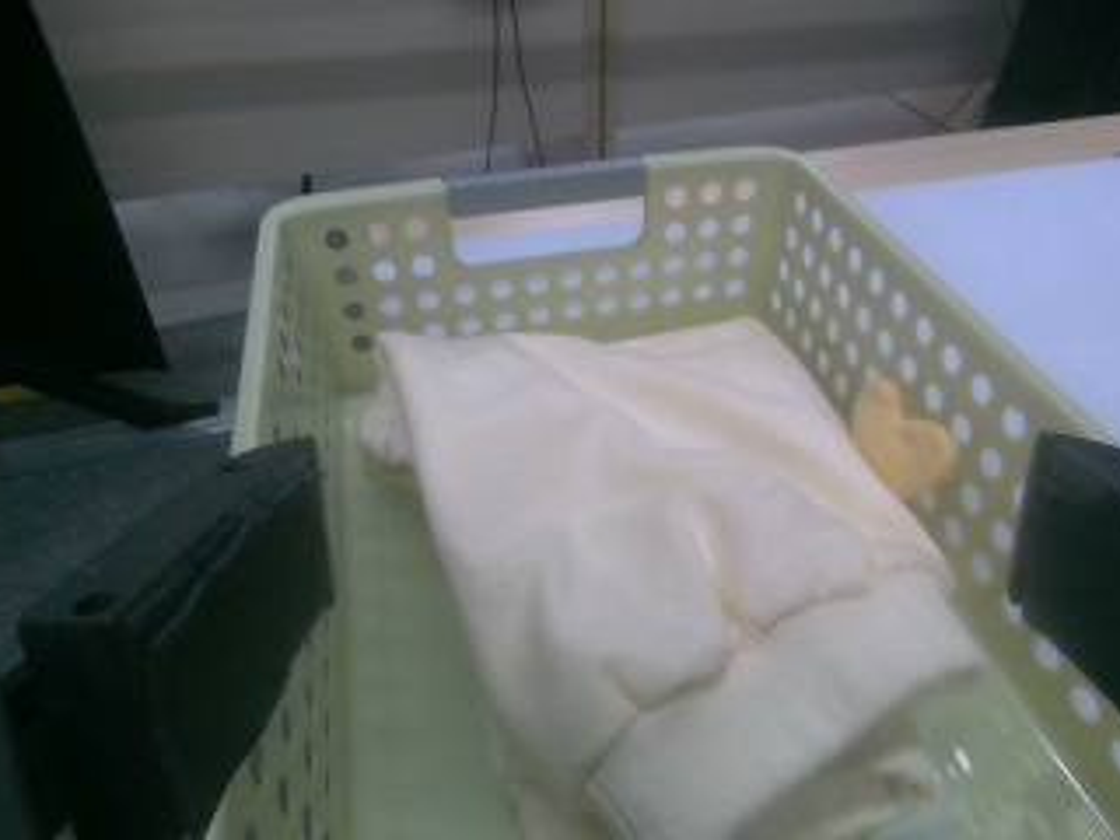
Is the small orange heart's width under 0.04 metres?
Yes
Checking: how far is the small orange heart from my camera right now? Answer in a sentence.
The distance from the camera to the small orange heart is 0.238 metres.
